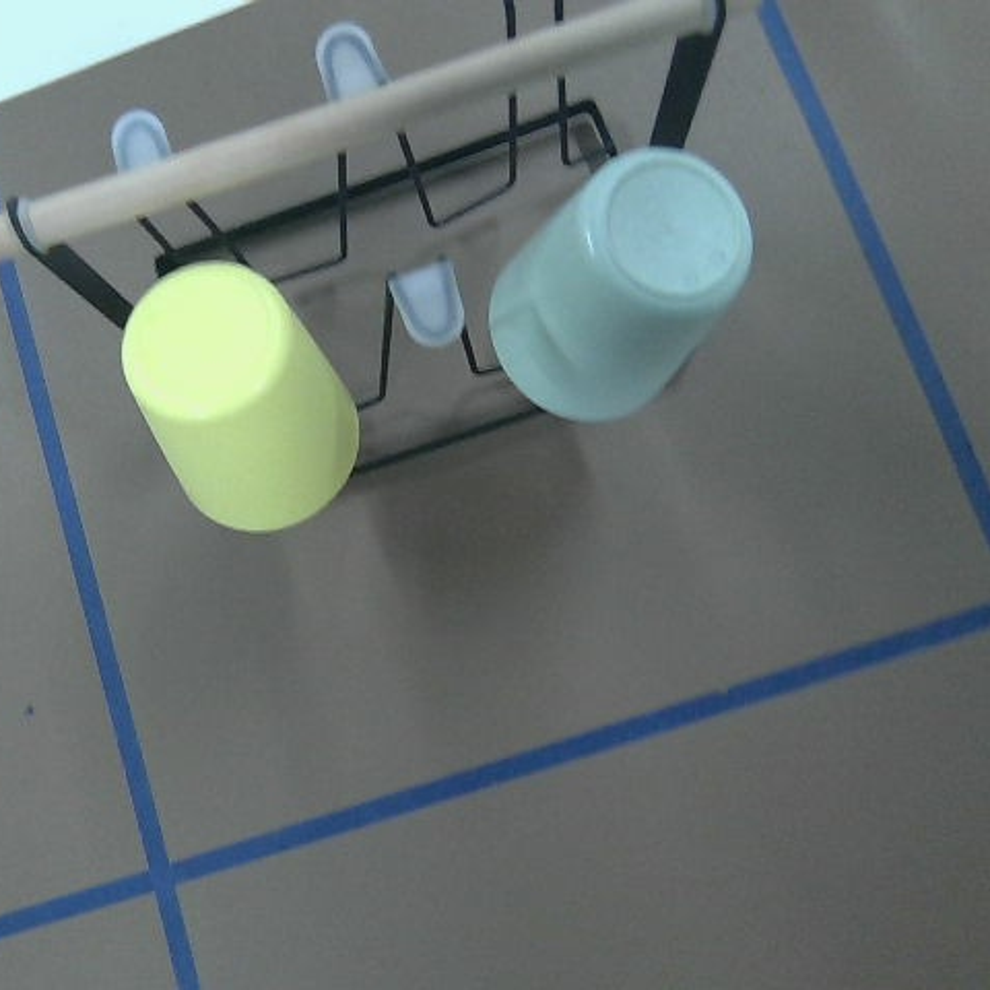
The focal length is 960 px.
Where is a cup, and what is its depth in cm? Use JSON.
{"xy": [601, 308], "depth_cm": 28.7}
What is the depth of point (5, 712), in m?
0.41
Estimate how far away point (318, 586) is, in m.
0.43
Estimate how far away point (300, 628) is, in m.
0.42
